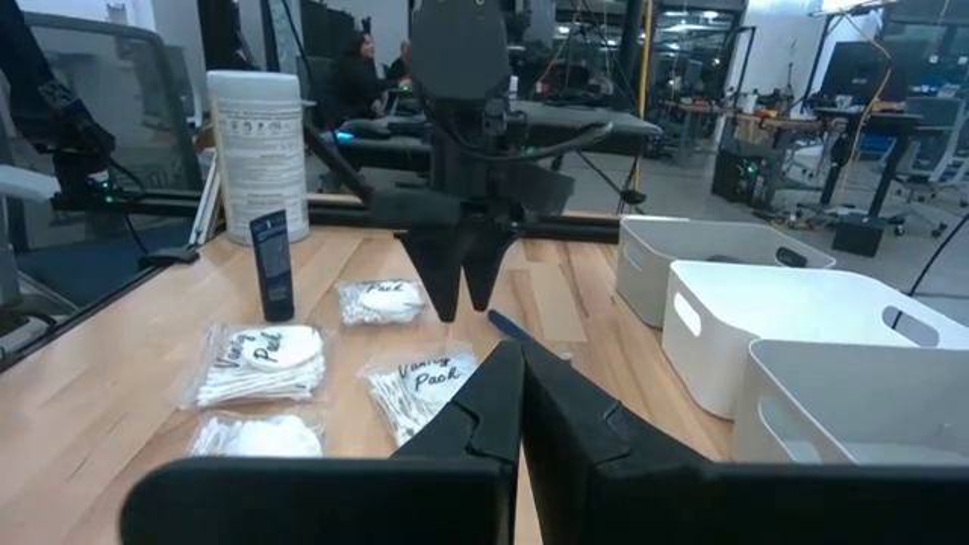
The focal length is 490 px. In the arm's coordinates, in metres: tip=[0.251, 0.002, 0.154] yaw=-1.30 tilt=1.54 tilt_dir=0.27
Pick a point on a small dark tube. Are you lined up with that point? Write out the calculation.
Small dark tube: pixel (267, 227)
Where the gripper would land if it went straight down: below the picture
Error right in the picture ≈ -0.195 m
Error up in the picture ≈ 0.323 m
Picture right, in the arm's axes = (cos(yaw), sin(yaw)) = (cos(-1.30), sin(-1.30)) = (0.267, -0.964)
Picture up, in the arm's axes = (-sin(yaw), cos(yaw)) = (0.964, 0.267)
Move = error right × picture right + error up × picture up = -0.195 × (0.267, -0.964) + 0.323 × (0.964, 0.267) = (0.259, 0.274) m
New position = tip + move = (0.251, 0.002) + (0.259, 0.274) = (0.510, 0.276) m
Length of the move = √(0.259² + 0.274²) = 0.377 m
Lined up (within 0.02 m)? 0.377 ≥ 0.02, so no
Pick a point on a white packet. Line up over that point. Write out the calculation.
White packet: pixel (415, 383)
Where the gripper would land if it went straight down: below the picture
Error right in the picture ≈ -0.047 m
Error up in the picture ≈ 0.203 m
Picture right, in the arm's axes = (cos(yaw), sin(yaw)) = (cos(-1.30), sin(-1.30)) = (0.267, -0.964)
Picture up, in the arm's axes = (-sin(yaw), cos(yaw)) = (0.964, 0.267)
Move = error right × picture right + error up × picture up = -0.047 × (0.267, -0.964) + 0.203 × (0.964, 0.267) = (0.183, 0.100) m
New position = tip + move = (0.251, 0.002) + (0.183, 0.100) = (0.434, 0.102) m
Length of the move = √(0.183² + 0.100²) = 0.209 m
Lined up before the move (within 0.02 m)? 0.209 ≥ 0.02, so no
